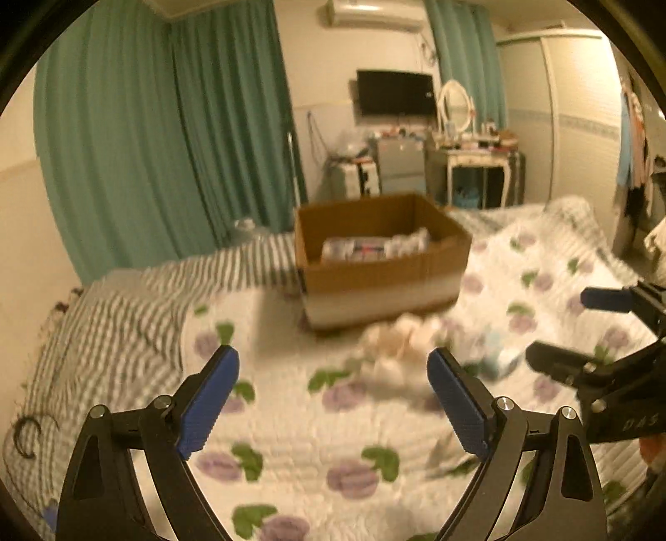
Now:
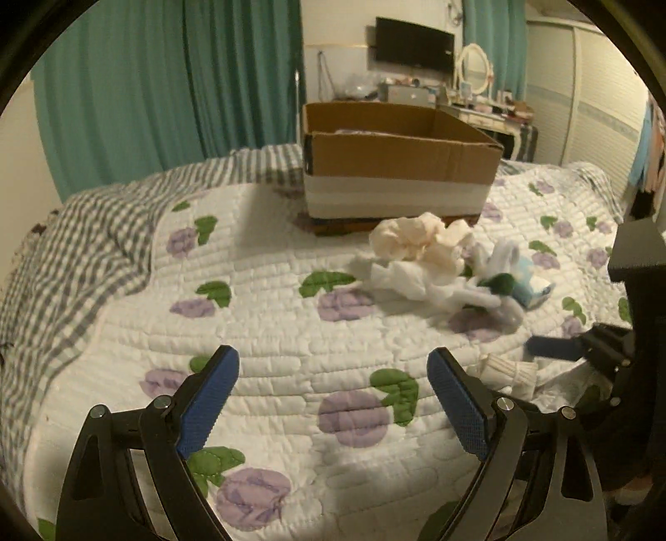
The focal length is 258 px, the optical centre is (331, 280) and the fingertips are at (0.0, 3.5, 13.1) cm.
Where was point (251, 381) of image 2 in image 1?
[277, 459]
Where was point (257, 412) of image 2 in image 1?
[283, 479]
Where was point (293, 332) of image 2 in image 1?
[305, 421]
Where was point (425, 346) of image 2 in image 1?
[403, 425]
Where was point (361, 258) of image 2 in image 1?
[353, 358]
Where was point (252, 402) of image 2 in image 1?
[279, 473]
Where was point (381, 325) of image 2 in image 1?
[370, 411]
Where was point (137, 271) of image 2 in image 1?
[171, 369]
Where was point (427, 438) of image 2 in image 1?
[408, 490]
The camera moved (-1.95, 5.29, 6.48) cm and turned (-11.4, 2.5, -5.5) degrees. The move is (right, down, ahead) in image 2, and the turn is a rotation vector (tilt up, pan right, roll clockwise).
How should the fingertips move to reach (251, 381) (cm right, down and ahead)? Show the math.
Match in image 1: (277, 459)
Lens distortion: too large to triangulate
Estimated depth ≈ 15.9 cm
Right of the camera ≈ -5.4 cm
Down from the camera ≈ 6.9 cm
Offset = (right, down, depth) - fingertips = (-5.4, 6.9, 15.9) - (0.0, 3.5, 13.1) = (-5.4, 3.4, 2.8) cm
If I closed now, would that point be between the fingertips? no
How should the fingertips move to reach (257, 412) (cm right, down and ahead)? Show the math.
Match in image 1: (283, 479)
Lens distortion: too large to triangulate
Estimated depth ≈ 15.0 cm
Right of the camera ≈ -4.9 cm
Down from the camera ≈ 8.8 cm
Offset = (right, down, depth) - fingertips = (-4.9, 8.8, 15.0) - (0.0, 3.5, 13.1) = (-4.9, 5.3, 1.9) cm
If I closed now, would that point be between the fingertips? no
